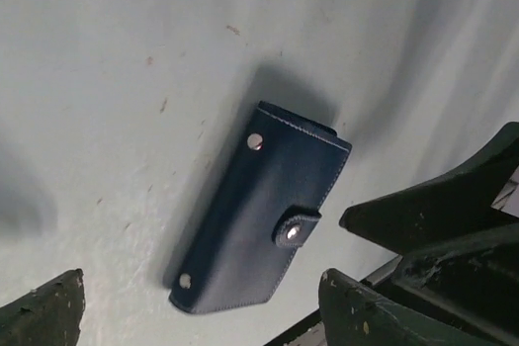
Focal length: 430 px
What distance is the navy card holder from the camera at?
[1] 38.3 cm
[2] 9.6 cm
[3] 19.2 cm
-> 3
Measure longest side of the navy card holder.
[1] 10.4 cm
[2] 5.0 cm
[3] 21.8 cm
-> 1
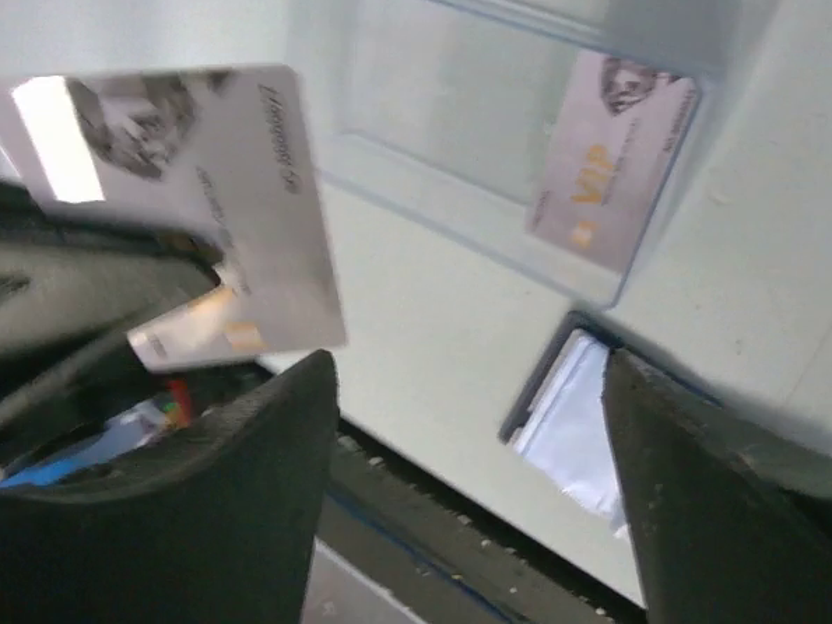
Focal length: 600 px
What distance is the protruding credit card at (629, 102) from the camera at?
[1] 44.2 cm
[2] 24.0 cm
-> 2
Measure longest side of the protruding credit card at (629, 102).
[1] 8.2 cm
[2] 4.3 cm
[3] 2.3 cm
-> 1
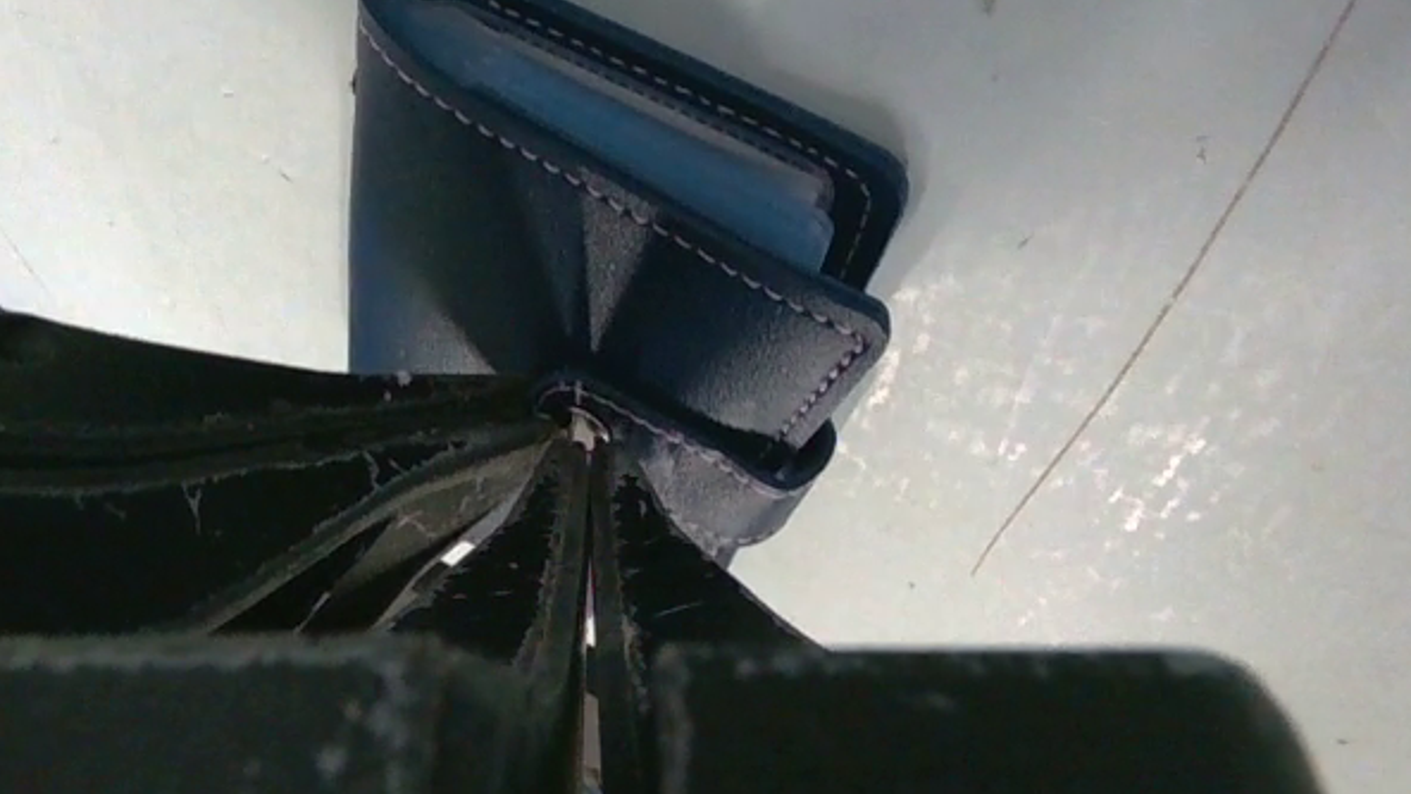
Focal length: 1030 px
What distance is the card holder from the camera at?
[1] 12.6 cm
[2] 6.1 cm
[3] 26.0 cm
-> 1
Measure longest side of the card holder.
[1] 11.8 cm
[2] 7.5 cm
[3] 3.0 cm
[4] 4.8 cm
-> 2
